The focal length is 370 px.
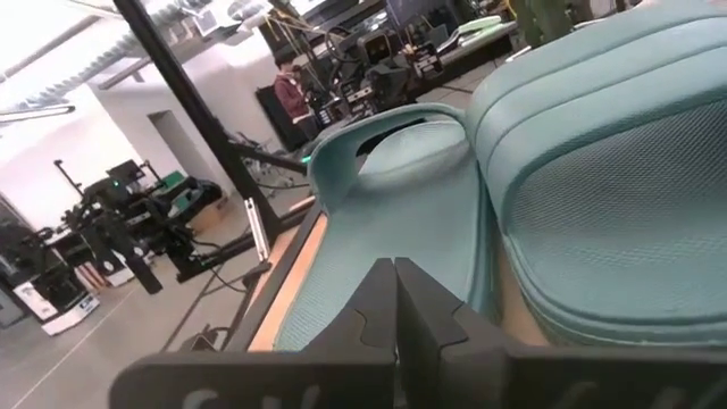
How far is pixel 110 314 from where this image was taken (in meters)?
4.417

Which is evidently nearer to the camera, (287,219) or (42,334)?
(287,219)

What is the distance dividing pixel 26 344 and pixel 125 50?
4.210m

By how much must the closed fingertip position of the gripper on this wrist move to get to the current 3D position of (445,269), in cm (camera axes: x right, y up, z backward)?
(2.1, -0.5, -2.8)

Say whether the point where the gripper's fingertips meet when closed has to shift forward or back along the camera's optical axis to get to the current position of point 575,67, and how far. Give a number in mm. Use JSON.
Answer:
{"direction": "forward", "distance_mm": 26}

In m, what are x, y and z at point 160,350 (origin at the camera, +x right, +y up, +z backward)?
(-1.549, -1.117, -2.845)

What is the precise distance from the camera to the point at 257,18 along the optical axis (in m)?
5.514

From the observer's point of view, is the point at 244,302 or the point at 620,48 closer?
the point at 620,48

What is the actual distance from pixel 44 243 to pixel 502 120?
6512 millimetres

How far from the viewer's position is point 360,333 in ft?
0.207

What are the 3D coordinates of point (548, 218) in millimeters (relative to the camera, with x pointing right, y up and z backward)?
(58, -4, -114)

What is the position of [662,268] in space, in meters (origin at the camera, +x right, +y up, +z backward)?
(0.074, -0.015, -0.090)

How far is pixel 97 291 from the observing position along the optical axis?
17.588 feet

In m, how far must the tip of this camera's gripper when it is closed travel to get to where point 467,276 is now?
0.034

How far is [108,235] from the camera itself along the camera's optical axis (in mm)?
720

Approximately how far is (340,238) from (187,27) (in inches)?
244.07

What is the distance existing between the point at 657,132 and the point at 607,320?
55mm

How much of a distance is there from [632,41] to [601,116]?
49 mm

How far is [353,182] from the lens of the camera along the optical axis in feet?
0.814

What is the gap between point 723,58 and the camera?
0.335 feet

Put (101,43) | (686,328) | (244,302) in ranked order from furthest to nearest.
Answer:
(101,43)
(244,302)
(686,328)

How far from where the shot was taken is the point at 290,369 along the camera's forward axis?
0.035 metres

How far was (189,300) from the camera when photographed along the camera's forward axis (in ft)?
11.624

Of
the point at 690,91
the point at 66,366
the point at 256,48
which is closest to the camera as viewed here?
the point at 690,91

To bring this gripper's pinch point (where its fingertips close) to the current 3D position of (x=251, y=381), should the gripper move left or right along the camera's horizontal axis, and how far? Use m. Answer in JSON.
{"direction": "left", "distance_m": 0.021}

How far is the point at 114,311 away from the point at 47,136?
2734 millimetres

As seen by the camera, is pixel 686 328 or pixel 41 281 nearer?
pixel 686 328
